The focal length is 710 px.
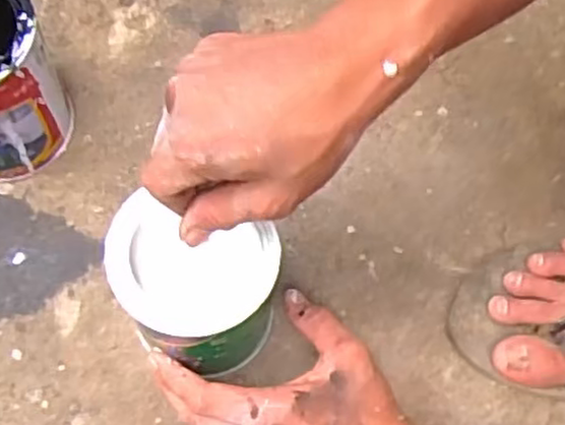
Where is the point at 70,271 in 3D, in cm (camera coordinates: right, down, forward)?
(-16.0, 4.5, 52.5)

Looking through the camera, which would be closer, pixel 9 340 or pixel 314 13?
pixel 9 340

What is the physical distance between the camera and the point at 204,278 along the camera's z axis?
40.3cm

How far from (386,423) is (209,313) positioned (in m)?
0.13

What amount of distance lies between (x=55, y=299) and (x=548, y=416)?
0.36 meters

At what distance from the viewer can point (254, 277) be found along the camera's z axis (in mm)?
407

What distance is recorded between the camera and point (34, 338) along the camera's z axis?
503 mm

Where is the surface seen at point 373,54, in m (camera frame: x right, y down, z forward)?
(0.041, -0.072, 0.330)

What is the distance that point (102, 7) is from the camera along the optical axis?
62.4 cm

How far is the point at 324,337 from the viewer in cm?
44.9

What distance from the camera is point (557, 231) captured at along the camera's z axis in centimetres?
56.0

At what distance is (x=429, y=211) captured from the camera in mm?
565

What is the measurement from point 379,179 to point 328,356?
0.18 metres

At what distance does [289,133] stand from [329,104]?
0.02m

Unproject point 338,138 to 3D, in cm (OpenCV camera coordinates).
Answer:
(2.6, -3.5, 33.7)

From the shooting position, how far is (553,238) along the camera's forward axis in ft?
1.82

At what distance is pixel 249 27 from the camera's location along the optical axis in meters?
0.62

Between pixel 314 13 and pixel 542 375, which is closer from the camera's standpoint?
pixel 542 375

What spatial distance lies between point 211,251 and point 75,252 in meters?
0.17

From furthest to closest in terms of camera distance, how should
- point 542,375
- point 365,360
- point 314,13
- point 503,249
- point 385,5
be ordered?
point 314,13
point 503,249
point 542,375
point 365,360
point 385,5

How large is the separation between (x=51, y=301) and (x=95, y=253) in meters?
0.05

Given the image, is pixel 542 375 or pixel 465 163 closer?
pixel 542 375

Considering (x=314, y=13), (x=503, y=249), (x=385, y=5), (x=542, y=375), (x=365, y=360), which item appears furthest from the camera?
(x=314, y=13)
